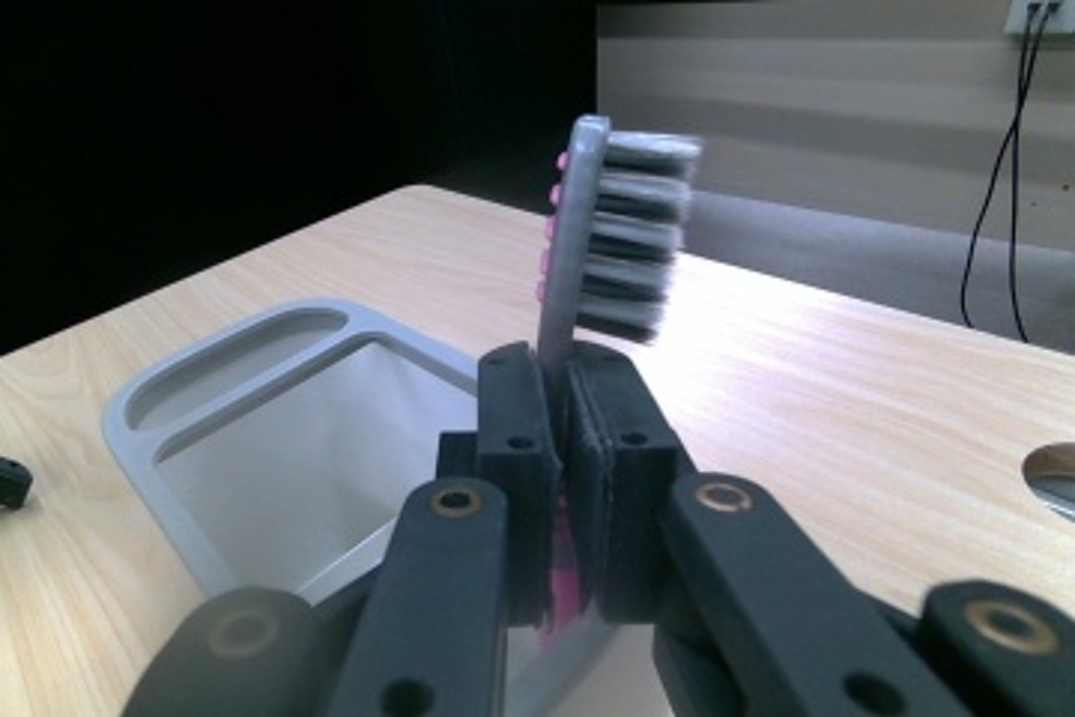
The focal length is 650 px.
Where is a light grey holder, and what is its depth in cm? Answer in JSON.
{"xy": [276, 428], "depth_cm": 18.5}
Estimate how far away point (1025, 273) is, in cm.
125.1
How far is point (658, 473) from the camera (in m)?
0.075
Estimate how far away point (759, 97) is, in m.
1.372
